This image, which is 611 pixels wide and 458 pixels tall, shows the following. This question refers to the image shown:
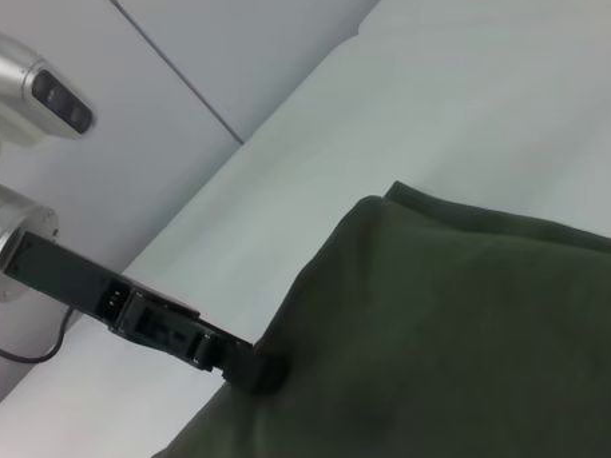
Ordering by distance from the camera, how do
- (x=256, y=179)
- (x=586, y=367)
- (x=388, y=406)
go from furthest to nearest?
(x=256, y=179) > (x=388, y=406) > (x=586, y=367)

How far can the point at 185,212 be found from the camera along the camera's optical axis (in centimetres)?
78.4

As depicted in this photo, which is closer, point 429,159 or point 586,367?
point 586,367

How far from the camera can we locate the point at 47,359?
74.5 centimetres

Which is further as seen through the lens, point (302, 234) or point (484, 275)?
point (302, 234)

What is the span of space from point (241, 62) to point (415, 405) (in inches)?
20.31

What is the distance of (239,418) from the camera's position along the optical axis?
1.502ft

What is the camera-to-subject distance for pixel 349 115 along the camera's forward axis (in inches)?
26.84

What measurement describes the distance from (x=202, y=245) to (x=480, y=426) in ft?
1.289

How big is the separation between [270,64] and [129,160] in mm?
176

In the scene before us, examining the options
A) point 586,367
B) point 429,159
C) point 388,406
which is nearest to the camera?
point 586,367

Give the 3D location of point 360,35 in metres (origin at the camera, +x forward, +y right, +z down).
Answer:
(0.806, 0.055, -0.194)

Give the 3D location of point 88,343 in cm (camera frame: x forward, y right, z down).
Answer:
(70.7, -18.8, 10.0)

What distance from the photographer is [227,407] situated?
1.555 feet

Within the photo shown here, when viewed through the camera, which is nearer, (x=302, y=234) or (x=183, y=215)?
(x=302, y=234)

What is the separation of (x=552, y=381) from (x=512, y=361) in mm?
22

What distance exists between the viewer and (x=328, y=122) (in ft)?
2.309

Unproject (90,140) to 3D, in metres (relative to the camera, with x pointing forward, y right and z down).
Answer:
(0.762, -0.202, -0.083)

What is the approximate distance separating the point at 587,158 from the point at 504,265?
82mm

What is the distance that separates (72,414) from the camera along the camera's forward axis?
2.062 ft

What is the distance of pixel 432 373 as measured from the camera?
1.262 ft

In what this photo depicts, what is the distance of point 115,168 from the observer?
77.8 centimetres

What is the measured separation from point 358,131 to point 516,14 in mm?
148
